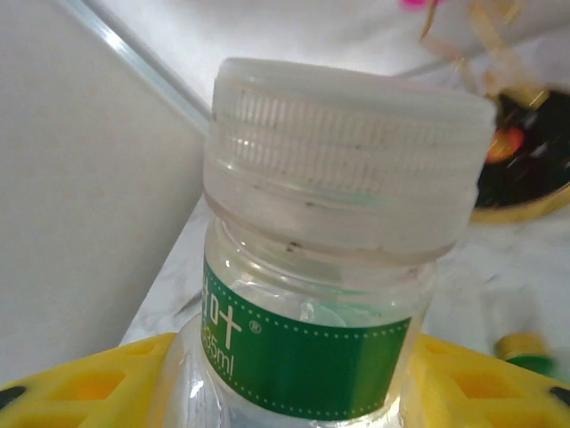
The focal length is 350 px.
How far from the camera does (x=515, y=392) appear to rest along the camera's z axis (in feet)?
0.214

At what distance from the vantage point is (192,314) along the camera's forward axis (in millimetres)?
526

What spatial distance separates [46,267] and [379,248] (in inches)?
27.17

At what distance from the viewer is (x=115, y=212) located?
68.8 cm

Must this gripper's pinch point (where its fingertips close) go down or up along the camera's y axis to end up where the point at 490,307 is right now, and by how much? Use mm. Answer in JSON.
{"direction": "down", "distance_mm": 37}

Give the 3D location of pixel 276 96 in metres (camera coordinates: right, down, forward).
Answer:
(-0.001, -0.021, 0.060)

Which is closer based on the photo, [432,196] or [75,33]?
[432,196]

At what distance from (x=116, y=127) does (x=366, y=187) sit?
74.0 centimetres

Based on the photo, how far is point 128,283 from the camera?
2.294 feet

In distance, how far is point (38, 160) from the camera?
59.6 centimetres

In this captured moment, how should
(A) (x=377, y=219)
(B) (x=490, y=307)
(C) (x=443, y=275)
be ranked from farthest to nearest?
(C) (x=443, y=275) → (B) (x=490, y=307) → (A) (x=377, y=219)

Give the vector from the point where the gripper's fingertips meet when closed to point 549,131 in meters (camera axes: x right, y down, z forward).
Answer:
(0.235, -0.112, 0.217)

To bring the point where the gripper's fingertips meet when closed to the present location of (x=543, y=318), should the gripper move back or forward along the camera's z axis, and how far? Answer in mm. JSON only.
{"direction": "forward", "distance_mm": 163}

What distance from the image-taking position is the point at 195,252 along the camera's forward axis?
621 mm

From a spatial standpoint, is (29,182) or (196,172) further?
(196,172)

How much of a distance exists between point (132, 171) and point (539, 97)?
674 millimetres

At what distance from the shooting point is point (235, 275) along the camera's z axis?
0.232ft

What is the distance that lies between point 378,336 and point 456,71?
1.610ft

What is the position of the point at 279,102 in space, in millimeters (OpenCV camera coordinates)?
(-1, -20, 60)

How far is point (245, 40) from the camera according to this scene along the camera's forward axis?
0.587m

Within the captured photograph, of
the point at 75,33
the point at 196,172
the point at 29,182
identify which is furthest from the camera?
the point at 196,172

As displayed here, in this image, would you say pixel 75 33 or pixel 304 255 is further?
pixel 75 33

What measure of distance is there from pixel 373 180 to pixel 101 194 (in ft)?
2.329

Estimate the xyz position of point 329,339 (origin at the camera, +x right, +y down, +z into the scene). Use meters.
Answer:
(0.008, 0.023, 0.066)

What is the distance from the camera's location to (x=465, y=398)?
0.060m

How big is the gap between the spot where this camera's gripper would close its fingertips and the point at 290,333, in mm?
30

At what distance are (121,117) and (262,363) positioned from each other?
2.450ft
